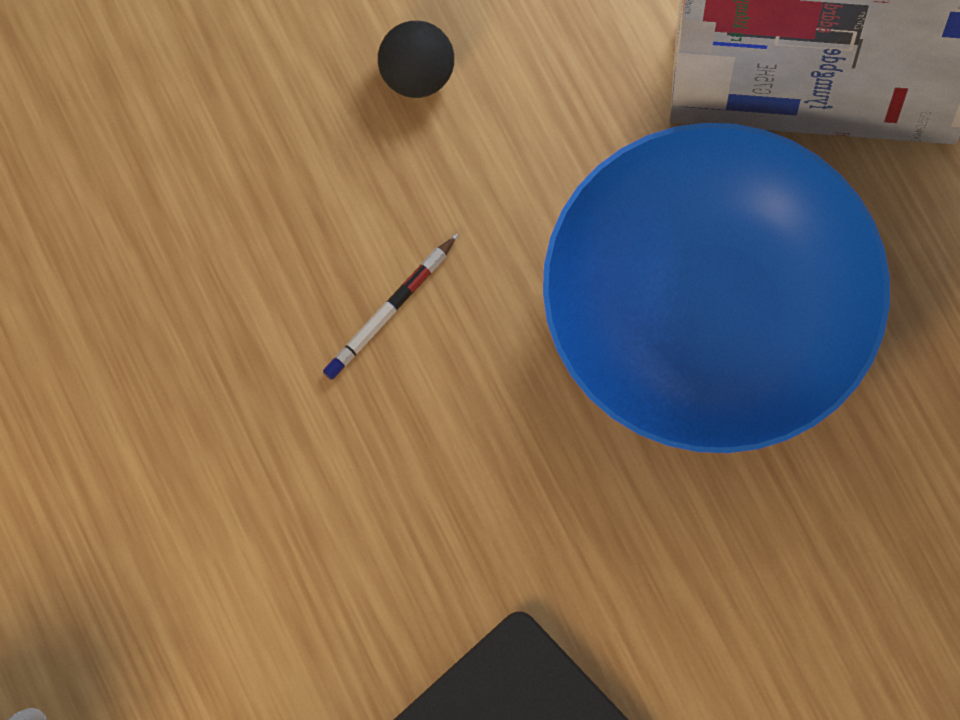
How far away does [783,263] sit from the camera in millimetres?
1601

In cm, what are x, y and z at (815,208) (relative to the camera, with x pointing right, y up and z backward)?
(18.2, 8.2, -158.8)

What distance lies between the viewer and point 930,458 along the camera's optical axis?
1574 mm

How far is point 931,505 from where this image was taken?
5.139 ft

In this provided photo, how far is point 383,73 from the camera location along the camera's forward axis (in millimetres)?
1612

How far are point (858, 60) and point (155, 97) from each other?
1.301ft

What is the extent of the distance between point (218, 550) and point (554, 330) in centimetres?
21.5

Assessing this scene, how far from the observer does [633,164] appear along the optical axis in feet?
5.198

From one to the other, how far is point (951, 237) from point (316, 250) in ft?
1.146

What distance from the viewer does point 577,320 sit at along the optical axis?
1.574m

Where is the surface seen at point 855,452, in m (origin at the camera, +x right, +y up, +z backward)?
(0.202, -0.050, -1.575)

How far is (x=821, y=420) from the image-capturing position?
60.25 inches

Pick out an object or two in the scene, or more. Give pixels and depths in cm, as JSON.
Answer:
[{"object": "bowl", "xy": [716, 288], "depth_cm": 159.8}, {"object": "pencil", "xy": [388, 309], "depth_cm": 159.4}]

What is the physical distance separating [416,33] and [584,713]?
38.2cm

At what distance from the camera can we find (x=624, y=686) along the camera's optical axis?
1541mm
